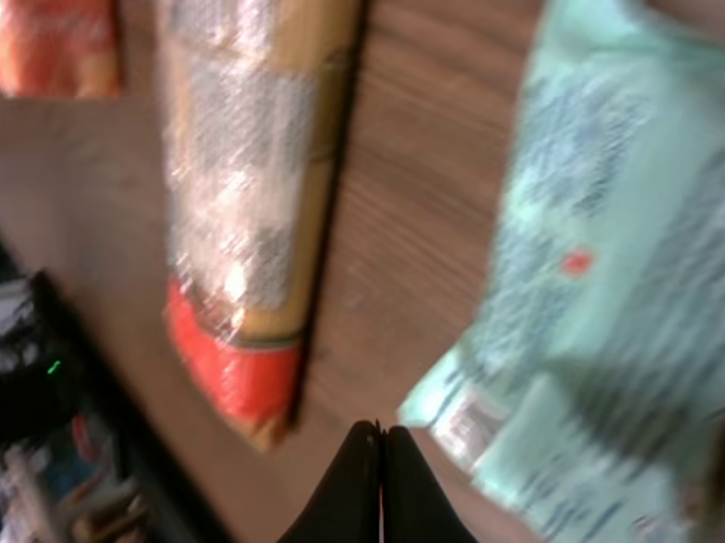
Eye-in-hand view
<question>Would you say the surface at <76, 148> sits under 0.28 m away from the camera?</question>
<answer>no</answer>
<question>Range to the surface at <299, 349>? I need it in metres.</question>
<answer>Approximately 0.204 m.</answer>
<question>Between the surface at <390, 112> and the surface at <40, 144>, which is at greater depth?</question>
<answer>The more distant is the surface at <40, 144>.</answer>
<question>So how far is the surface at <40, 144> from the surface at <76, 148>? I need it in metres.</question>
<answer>The distance is about 0.093 m.</answer>
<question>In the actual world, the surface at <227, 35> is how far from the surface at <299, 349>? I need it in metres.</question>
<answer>Roughly 0.119 m.</answer>
